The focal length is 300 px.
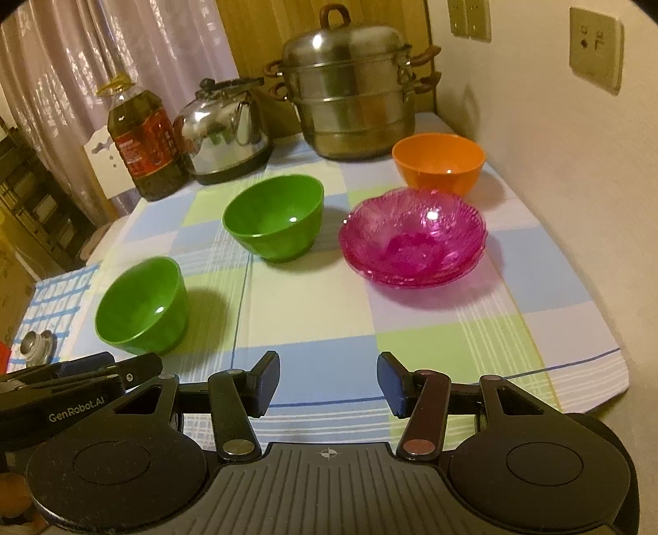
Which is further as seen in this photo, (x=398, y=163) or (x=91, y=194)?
(x=91, y=194)

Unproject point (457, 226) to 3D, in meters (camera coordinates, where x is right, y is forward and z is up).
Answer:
(0.169, 0.363, 0.075)

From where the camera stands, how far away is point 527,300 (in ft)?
0.981

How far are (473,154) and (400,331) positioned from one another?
0.320m

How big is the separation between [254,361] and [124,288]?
0.799 ft

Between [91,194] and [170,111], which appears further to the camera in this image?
[91,194]

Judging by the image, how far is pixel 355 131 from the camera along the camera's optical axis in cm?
53.6

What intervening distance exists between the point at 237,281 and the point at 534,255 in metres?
0.410

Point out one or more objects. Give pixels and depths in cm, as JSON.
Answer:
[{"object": "orange bowl", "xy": [438, 164], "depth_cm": 47.8}, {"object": "oil bottle", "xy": [144, 144], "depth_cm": 58.4}, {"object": "steel steamer pot", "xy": [350, 86], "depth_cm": 47.1}, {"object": "kettle", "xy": [224, 127], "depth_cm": 58.6}]

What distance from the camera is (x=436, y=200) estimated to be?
0.389 m

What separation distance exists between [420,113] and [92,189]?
2.164 meters

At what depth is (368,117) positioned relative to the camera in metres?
0.513

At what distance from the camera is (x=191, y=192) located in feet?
2.194

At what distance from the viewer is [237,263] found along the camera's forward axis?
44.7 centimetres

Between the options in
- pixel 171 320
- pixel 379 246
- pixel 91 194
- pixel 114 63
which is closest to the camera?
pixel 171 320

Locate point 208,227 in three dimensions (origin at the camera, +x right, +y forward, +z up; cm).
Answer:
(-21.6, 53.6, 10.7)

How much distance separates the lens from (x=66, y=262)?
1.642 metres

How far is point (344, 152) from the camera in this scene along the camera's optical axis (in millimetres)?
573
